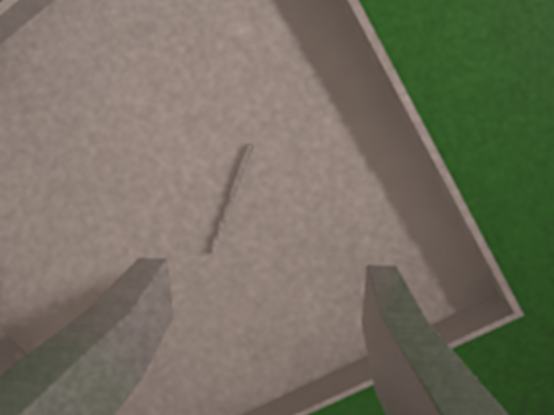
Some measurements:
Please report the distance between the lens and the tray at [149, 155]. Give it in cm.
about 18.1 cm

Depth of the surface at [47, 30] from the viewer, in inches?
about 6.5 in

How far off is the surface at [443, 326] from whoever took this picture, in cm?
about 19.5 cm

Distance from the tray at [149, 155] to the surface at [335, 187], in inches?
about 3.4 in

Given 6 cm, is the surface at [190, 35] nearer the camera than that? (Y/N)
N

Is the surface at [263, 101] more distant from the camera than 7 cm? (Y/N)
Y

